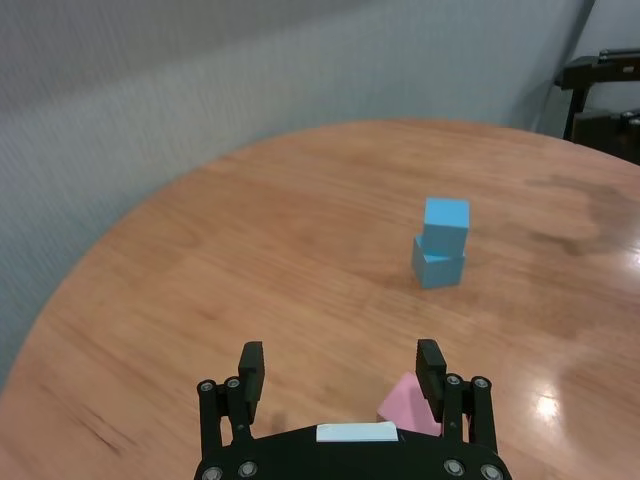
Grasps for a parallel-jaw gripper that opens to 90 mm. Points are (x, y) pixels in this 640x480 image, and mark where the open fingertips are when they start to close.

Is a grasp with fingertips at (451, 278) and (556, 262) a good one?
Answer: No

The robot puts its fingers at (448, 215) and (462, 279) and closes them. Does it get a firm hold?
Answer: Yes

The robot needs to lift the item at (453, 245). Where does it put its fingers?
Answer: [[401, 237], [479, 249]]

